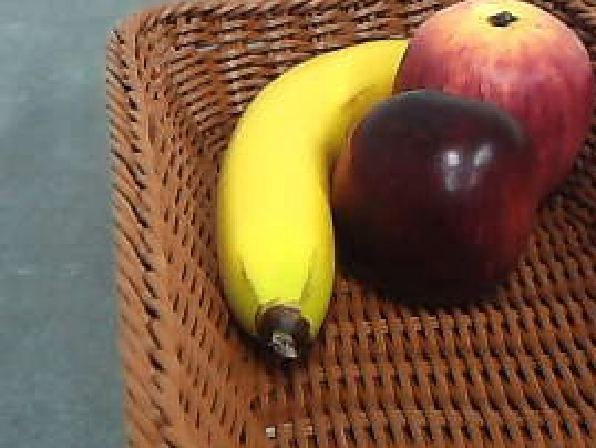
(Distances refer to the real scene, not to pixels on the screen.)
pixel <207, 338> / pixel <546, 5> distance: 236 millimeters.
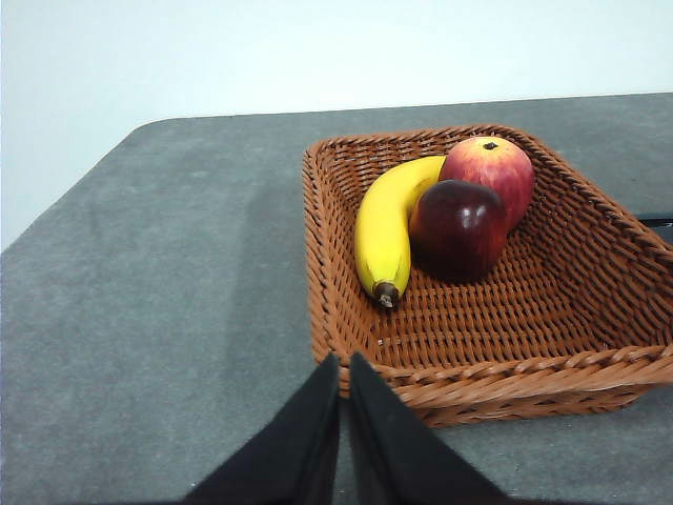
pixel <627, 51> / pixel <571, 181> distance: 489 millimeters.
